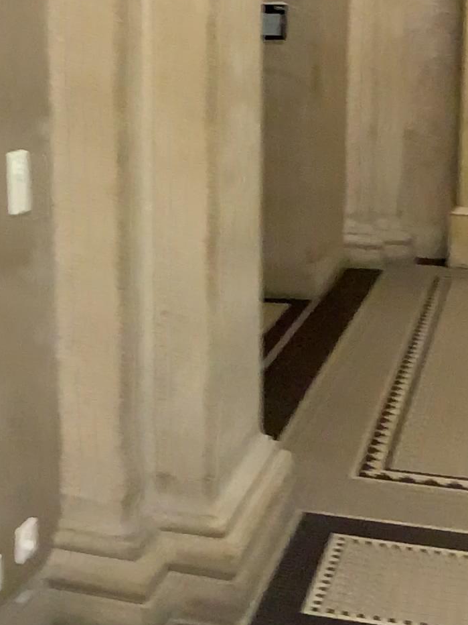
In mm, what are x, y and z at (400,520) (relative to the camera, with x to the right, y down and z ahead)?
(515, 639, 3459)

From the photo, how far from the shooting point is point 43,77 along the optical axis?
249cm

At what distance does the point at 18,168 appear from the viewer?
244 centimetres

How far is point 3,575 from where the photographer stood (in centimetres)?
256

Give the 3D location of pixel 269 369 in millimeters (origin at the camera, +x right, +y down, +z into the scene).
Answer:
(155, 247, 4808)

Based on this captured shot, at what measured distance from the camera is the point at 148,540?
112 inches

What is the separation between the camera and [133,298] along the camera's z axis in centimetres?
279

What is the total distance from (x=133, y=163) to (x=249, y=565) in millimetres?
1113

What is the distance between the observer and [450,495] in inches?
143

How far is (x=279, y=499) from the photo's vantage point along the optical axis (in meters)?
3.34

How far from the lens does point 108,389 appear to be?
2762mm

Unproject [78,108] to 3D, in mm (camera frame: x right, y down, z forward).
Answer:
(-375, -490, 2535)

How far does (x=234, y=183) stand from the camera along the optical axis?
9.77 ft
